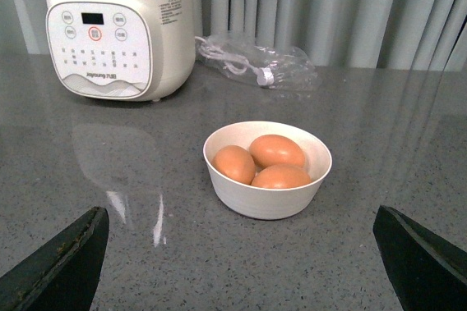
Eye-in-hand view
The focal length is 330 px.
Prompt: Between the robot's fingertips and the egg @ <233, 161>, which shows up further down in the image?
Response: The robot's fingertips.

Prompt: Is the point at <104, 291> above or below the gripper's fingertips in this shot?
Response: Below.

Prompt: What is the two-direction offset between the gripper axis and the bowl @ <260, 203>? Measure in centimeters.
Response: Right: 3.5 cm and down: 11.2 cm.

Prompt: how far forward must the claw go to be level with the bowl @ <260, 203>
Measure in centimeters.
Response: 13.7 cm.

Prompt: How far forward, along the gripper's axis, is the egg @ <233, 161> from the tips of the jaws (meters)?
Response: 0.178 m.

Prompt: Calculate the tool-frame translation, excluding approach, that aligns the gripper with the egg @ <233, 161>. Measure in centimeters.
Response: Right: 1.4 cm and down: 9.7 cm.

